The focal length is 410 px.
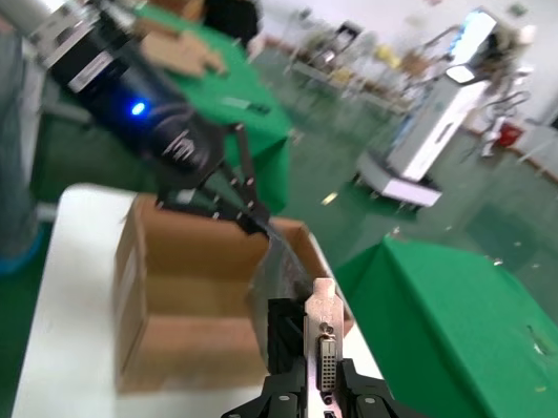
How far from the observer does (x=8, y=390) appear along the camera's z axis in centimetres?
120.3

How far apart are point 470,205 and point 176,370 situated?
4.409 m

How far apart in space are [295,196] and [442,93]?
4.334 ft

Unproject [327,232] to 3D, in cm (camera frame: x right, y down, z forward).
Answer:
(31.4, 15.3, 265.8)

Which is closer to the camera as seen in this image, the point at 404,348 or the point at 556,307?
the point at 404,348

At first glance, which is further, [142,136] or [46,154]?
[46,154]

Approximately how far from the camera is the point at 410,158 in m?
3.163

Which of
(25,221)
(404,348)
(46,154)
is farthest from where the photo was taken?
(46,154)

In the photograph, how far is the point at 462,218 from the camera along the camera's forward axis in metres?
3.955

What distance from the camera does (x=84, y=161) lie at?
2.135 m

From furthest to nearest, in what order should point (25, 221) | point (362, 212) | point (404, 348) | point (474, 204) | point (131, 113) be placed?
point (474, 204) → point (362, 212) → point (25, 221) → point (404, 348) → point (131, 113)

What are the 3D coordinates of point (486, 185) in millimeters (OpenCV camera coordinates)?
(2661, -305, 5150)

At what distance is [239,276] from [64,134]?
6.081 feet

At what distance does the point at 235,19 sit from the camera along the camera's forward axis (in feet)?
9.833

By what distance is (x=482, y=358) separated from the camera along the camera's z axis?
3.278ft

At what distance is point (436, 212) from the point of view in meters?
3.795

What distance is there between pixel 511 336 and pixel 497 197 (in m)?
4.356

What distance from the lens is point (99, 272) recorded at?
70.2 centimetres

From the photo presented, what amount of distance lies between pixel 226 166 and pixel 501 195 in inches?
217.96

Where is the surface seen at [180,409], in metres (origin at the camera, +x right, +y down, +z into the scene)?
(-0.137, 0.278, 0.571)

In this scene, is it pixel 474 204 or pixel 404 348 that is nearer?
pixel 404 348

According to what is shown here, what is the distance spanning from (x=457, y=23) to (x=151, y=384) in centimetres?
676.0

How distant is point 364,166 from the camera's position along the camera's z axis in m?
3.294
